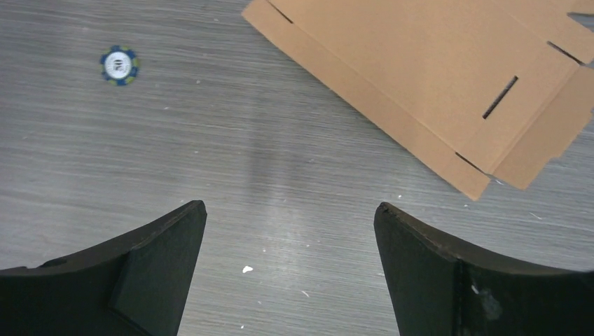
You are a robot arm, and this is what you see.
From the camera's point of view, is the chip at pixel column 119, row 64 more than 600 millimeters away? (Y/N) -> N
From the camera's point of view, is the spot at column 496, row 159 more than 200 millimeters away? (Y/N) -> Y
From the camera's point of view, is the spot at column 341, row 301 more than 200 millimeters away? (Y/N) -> Y
